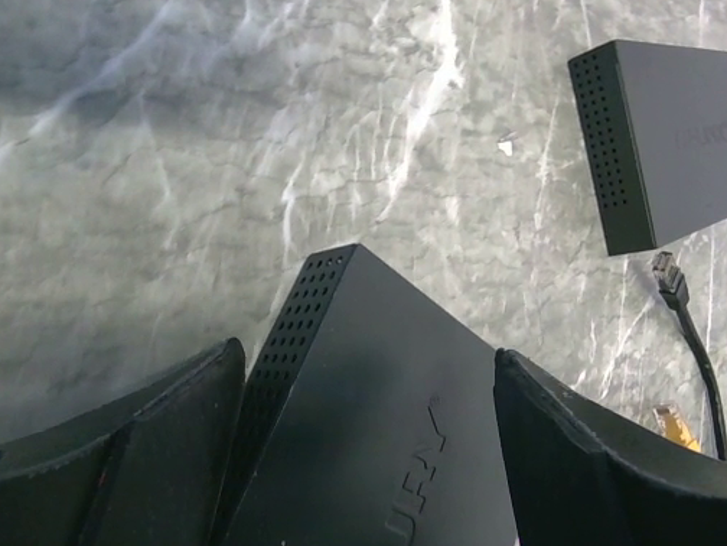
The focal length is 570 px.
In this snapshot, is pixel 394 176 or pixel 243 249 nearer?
pixel 243 249

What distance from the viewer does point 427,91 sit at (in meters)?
0.213

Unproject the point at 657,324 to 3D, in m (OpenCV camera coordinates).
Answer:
(0.163, 0.028, 0.304)

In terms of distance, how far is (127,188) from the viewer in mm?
144

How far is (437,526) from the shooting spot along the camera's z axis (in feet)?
0.504

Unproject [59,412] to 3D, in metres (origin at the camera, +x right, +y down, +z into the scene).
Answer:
(-0.069, 0.032, 0.129)

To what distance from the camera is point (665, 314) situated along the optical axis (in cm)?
31.2

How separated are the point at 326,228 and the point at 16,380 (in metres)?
0.092

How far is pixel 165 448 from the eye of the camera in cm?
10.0

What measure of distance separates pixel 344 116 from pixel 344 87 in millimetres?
10

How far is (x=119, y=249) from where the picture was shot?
14.1 centimetres

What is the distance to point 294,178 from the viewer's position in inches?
6.83

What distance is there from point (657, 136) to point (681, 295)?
9.0 centimetres

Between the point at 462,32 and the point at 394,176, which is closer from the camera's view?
the point at 394,176

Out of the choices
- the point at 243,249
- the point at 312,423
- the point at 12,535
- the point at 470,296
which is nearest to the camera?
the point at 12,535

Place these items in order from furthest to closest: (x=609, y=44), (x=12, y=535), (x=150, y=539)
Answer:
(x=609, y=44) > (x=150, y=539) > (x=12, y=535)

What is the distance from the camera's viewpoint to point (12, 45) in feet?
0.434

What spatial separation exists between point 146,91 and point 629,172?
21.4 centimetres

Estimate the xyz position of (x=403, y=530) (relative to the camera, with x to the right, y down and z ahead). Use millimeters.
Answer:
(11, 68, 146)

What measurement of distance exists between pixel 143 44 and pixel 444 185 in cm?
11.1

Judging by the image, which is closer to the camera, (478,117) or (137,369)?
(137,369)

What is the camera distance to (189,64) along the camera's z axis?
0.158 meters

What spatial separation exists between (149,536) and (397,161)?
143mm
